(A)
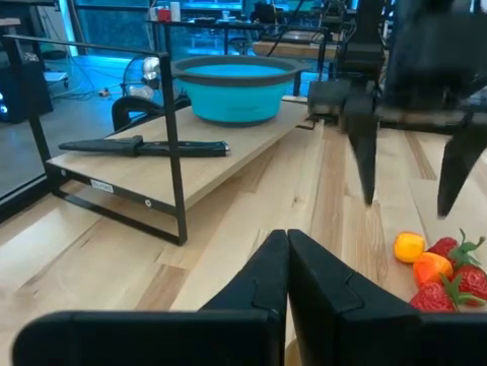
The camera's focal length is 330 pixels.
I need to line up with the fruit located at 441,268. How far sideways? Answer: Right: 143 mm
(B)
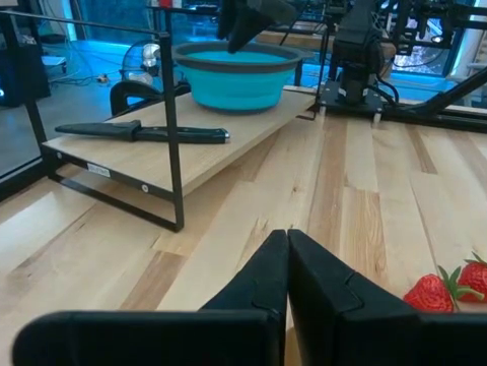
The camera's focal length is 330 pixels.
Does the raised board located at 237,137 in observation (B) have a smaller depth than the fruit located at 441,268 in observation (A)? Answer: No
